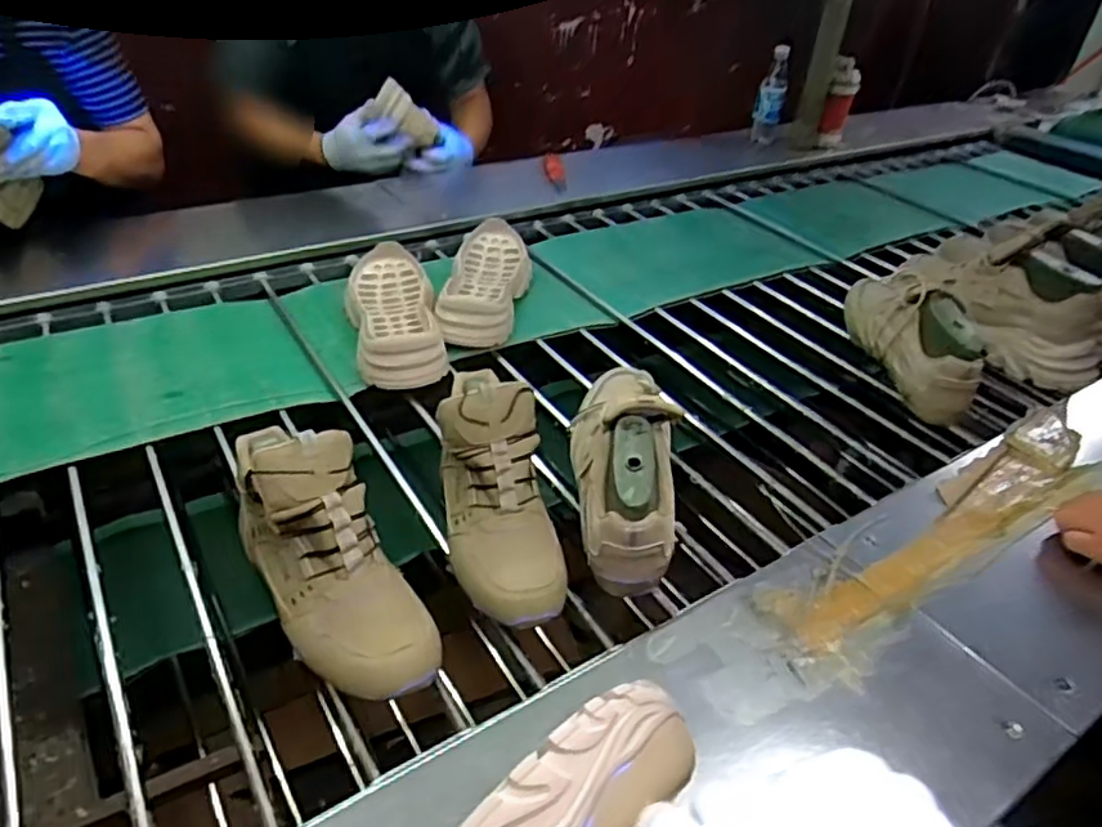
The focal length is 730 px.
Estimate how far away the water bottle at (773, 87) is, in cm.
169.0
